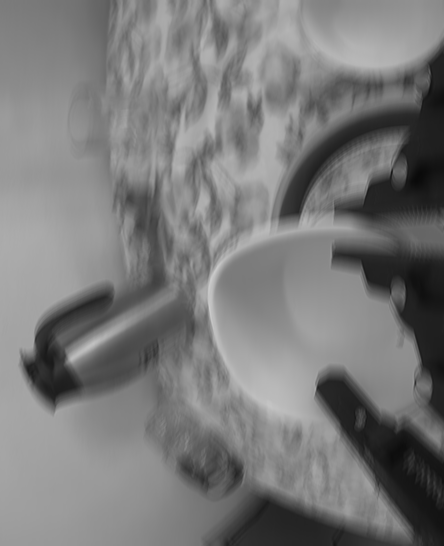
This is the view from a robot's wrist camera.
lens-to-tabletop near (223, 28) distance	24.3 cm
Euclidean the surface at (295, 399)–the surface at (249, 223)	22.1 cm
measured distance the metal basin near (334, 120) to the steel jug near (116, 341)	37.3 cm
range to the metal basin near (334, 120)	17.3 cm
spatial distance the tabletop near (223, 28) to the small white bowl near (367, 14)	16.1 cm
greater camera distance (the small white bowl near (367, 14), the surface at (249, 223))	The surface at (249, 223)
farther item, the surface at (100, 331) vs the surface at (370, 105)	The surface at (100, 331)
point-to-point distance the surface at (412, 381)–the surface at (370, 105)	17.0 cm
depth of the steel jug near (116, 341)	39.2 cm
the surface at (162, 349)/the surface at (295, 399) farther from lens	The surface at (162, 349)
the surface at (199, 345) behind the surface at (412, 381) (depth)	38.0 cm
